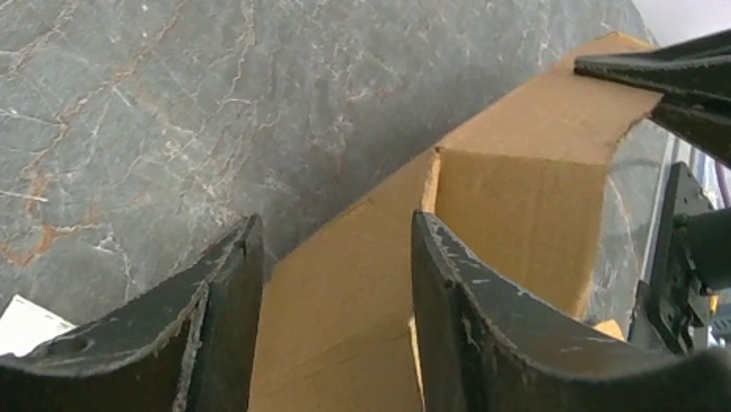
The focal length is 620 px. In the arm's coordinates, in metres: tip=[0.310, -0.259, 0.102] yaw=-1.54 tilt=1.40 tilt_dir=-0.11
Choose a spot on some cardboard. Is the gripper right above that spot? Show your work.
Cardboard: at (549, 156)
Spot straight below the gripper: (172, 307)
Gap right in the image ≈ 0.046 m
Gap up in the image ≈ 0.021 m
Image right, in the arm's axes = (cos(yaw), sin(yaw)) = (cos(-1.54), sin(-1.54)) = (0.031, -1.000)
Image up, in the arm's axes = (-sin(yaw), cos(yaw)) = (1.000, 0.031)
Move = gap right · image right + gap up · image up = 0.046 · (0.031, -1.000) + 0.021 · (1.000, 0.031) = (0.022, -0.045) m
New position = tip + move = (0.310, -0.259) + (0.022, -0.045) = (0.332, -0.304) m
Distance to move = √(0.022² + (-0.045)²) = 0.050 m
Lined up (within 0.02 m)? 0.050 ≥ 0.02, so no
